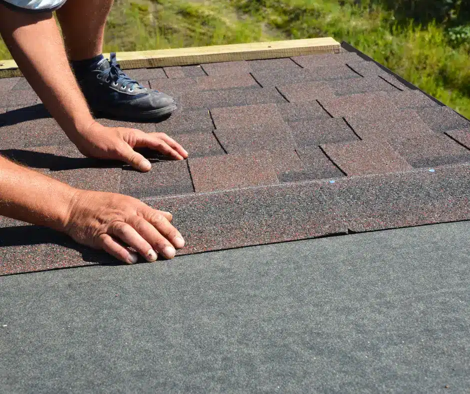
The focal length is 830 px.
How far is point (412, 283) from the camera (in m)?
1.307
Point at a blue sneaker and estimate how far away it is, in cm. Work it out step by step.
Location: (122, 93)
Edges: (80, 78), (170, 112)
Span in the image = √((170 − 80)² + (112 − 78)²) = 96 px
Real span ≈ 23.0 cm
Distance from the camera = focal length × real span / span in the image = 830 × 23.0 / 96 = 198.9 cm
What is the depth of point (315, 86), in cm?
214.6
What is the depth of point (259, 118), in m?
1.928
